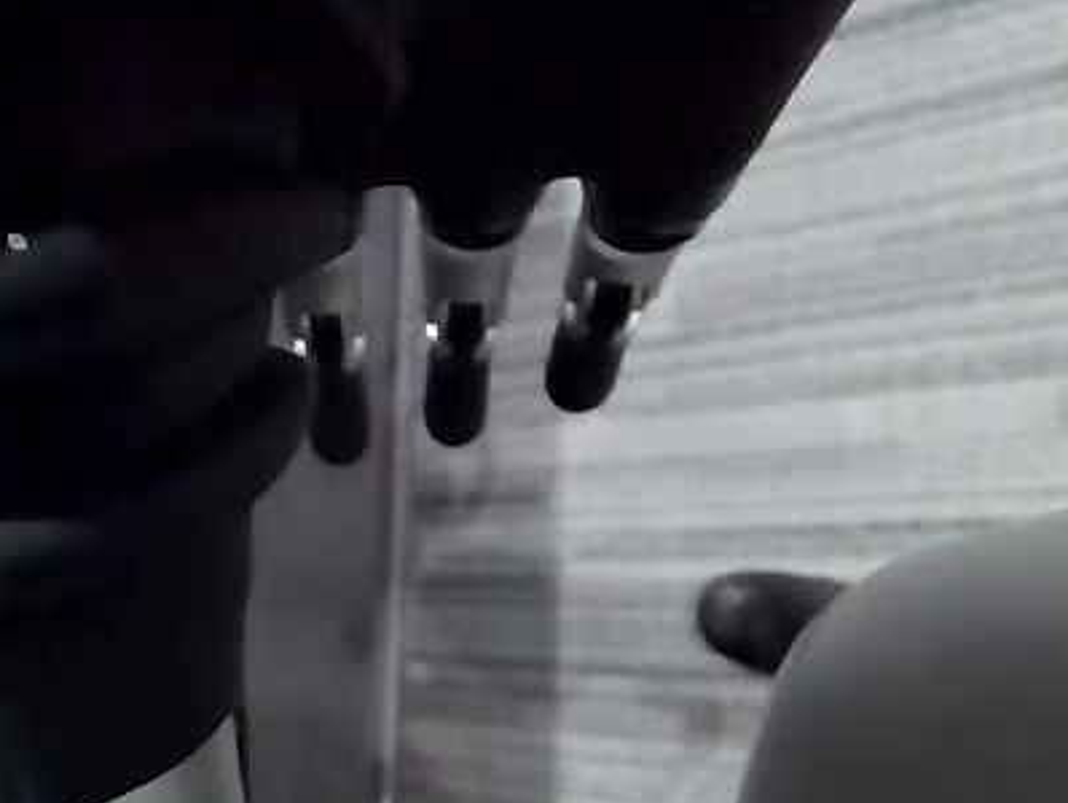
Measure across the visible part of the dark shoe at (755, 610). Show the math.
Actual span ~ 7.3 cm
Edge pixels: (720, 655), (786, 573)
Span in pixels = sqrt((786 - 720)**2 + (655 - 573)**2) = 105 px
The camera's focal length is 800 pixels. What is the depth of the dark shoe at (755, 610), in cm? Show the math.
Distance = focal length * actual span / span in pixels = 800 * 7.3 / 105 = 55.6 cm
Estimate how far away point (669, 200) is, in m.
0.109
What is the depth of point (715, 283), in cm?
60.4
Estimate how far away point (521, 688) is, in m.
0.640
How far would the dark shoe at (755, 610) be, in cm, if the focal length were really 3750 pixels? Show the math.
Distance = focal length * actual span / span in pixels = 3750 * 7.3 / 105 = 260.7 cm
